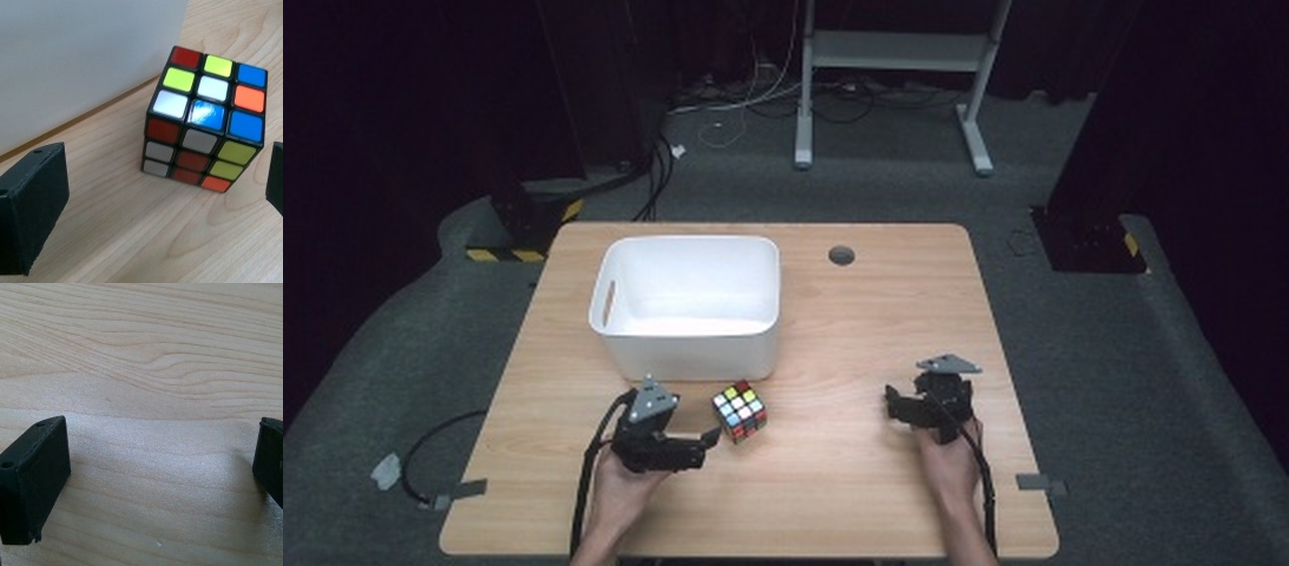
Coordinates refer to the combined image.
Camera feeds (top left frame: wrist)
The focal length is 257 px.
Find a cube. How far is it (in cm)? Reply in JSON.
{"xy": [206, 118], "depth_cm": 12.1}
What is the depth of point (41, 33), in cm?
10.6
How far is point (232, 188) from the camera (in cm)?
16.4
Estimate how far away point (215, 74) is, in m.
0.139
